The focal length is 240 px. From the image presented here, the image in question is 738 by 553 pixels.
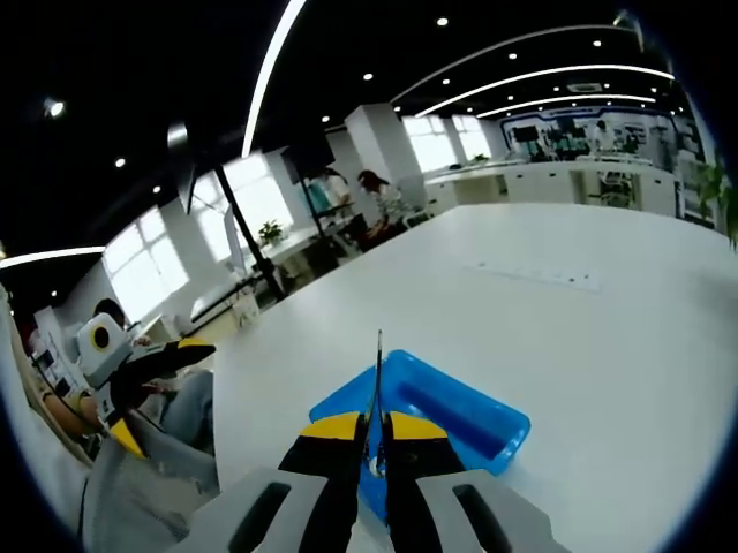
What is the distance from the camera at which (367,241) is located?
229.7 centimetres

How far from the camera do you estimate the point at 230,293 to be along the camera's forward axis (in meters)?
0.669

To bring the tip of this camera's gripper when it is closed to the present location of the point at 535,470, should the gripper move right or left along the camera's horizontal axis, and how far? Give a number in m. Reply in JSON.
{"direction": "right", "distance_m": 0.132}

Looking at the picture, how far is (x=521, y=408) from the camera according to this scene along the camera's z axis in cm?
18.8

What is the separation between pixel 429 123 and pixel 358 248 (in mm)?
4573

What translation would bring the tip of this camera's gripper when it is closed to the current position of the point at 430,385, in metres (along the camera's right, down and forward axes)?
(0.054, 0.028, 0.101)

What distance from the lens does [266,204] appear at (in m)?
3.934

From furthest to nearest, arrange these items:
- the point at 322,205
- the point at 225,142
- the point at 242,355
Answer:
1. the point at 225,142
2. the point at 322,205
3. the point at 242,355

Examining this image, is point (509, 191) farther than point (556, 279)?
Yes

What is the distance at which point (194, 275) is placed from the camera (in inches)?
136.09

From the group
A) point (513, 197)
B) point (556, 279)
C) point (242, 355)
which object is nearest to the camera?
point (556, 279)

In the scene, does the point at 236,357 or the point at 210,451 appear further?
the point at 210,451

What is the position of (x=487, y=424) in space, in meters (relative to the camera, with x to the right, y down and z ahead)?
(0.098, 0.110, 0.170)

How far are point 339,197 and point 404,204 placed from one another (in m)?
0.579

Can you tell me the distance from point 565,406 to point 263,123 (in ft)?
14.643

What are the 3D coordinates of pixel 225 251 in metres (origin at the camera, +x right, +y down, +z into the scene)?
(-2.590, -0.770, 3.697)

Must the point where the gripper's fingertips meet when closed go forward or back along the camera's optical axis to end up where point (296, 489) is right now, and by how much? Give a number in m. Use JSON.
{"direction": "back", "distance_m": 0.080}

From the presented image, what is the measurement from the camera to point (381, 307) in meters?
0.478

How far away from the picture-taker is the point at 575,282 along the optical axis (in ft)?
0.988

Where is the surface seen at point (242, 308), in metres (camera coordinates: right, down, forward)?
(-0.358, 0.036, 0.607)

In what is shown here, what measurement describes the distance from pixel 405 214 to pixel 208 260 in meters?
3.503

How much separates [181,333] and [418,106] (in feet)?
21.740

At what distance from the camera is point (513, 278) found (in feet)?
1.278

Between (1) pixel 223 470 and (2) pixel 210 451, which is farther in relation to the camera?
(2) pixel 210 451

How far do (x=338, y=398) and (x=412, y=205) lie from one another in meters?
2.165

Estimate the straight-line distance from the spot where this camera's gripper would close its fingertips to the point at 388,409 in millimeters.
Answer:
142

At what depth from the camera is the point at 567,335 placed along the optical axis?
23.1cm
